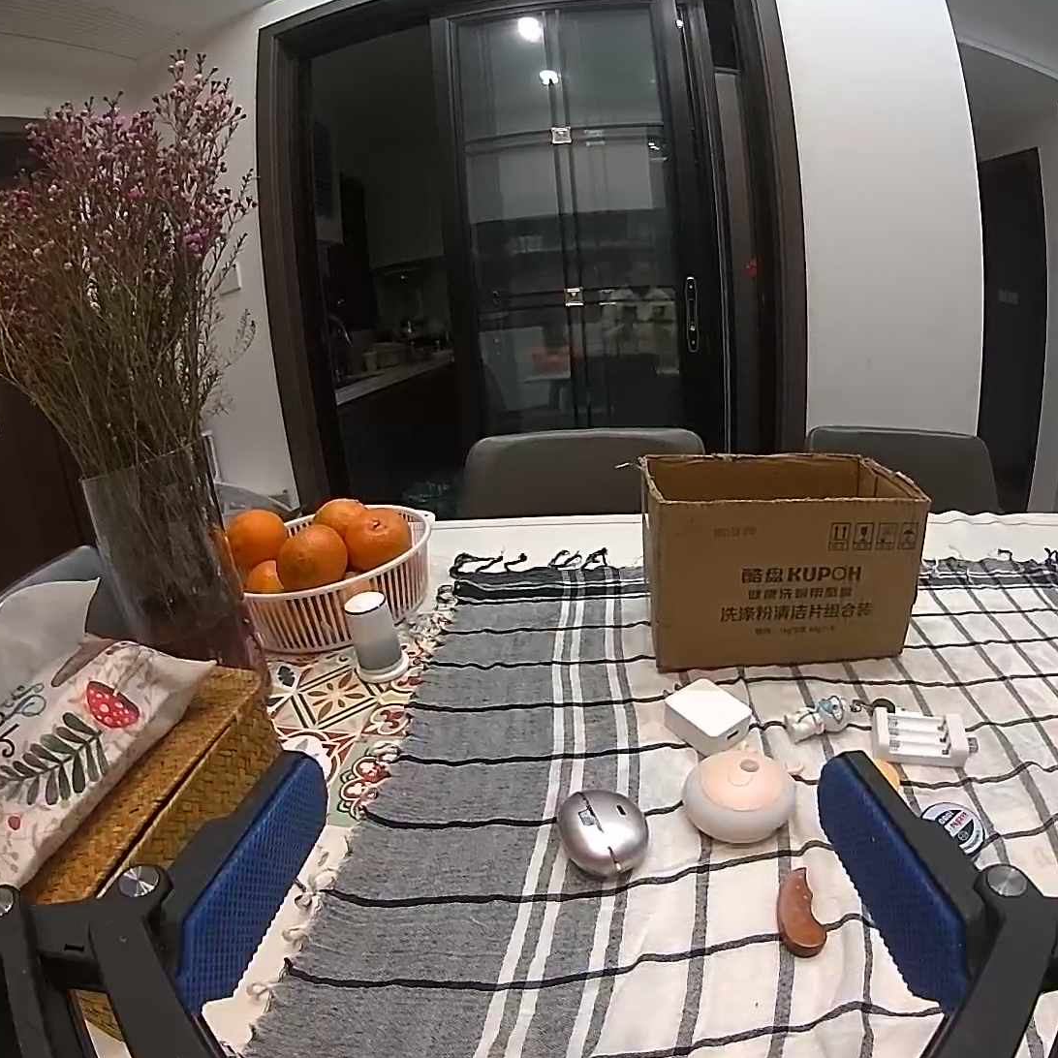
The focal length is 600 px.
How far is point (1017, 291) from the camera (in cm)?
227.6
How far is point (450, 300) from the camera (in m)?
1.58
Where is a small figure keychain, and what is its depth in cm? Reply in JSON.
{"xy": [820, 717], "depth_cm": 40.7}
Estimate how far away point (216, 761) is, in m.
0.31
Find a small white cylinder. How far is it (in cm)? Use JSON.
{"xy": [376, 637], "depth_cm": 50.9}
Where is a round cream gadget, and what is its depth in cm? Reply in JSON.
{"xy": [739, 795], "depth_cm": 33.2}
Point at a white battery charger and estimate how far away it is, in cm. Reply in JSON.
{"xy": [918, 734], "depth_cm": 38.8}
